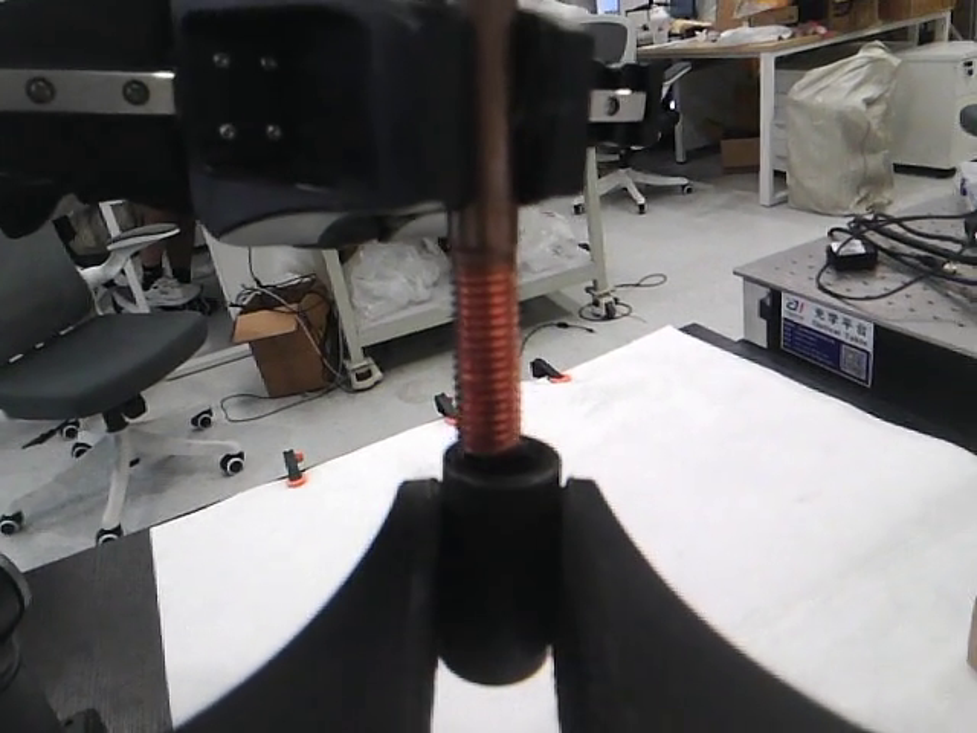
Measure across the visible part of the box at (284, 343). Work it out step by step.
Physical size: about 38.5 cm
Endpoints: (275, 288), (294, 395)
Apparent size = sqrt((294 - 275)^2 + (395 - 288)^2) = 109 px
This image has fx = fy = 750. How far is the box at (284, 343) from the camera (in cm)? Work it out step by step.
Distance from the camera = focal length * physical size / apparent size = 750 * 38.5 / 109 = 264.9 cm
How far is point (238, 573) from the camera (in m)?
0.594
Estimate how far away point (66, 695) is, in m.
0.506
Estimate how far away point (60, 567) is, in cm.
64.0
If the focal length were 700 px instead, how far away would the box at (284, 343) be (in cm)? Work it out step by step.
Distance from the camera = focal length * physical size / apparent size = 700 * 38.5 / 109 = 247.2 cm
